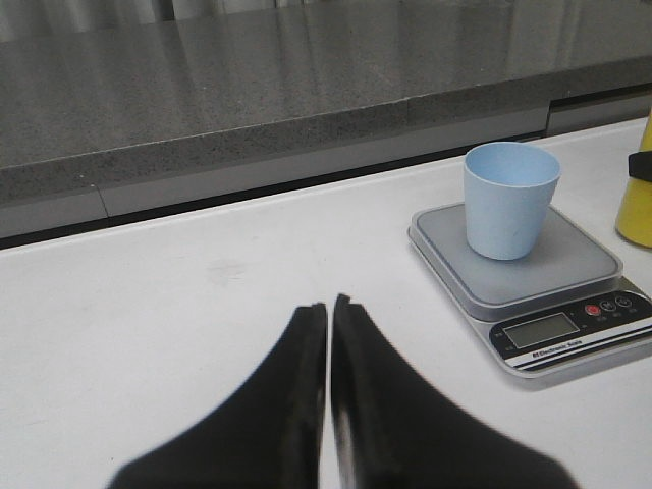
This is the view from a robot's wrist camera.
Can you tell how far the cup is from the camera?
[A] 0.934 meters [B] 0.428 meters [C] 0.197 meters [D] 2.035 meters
B
